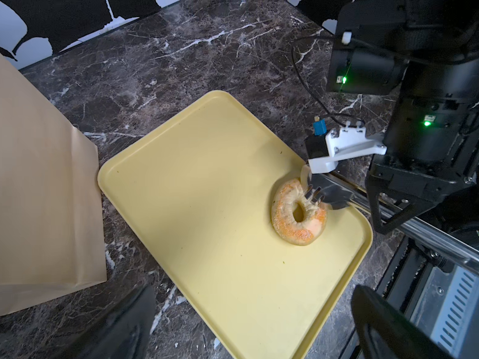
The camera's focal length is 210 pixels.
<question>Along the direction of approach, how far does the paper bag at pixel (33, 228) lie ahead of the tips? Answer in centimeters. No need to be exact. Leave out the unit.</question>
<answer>9</answer>
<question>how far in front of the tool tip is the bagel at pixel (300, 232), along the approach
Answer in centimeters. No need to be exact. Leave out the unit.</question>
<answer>18</answer>
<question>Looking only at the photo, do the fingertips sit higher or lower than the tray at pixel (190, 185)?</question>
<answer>lower</answer>
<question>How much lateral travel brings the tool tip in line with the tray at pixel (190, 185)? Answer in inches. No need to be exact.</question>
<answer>4 to the left</answer>
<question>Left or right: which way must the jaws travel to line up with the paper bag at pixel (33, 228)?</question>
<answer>left</answer>
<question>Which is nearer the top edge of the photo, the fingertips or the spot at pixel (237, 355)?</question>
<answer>the fingertips</answer>
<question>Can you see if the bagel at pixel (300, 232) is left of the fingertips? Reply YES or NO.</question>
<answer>NO</answer>
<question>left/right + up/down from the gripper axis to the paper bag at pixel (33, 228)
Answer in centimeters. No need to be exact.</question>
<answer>21 to the left, then 4 down</answer>
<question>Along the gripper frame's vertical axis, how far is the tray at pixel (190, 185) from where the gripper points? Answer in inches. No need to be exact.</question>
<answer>3 down</answer>
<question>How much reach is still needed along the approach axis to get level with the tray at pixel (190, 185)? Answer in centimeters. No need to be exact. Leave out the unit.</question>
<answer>24</answer>
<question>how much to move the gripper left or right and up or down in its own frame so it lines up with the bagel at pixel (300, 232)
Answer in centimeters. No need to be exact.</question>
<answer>7 to the right, then 12 down</answer>
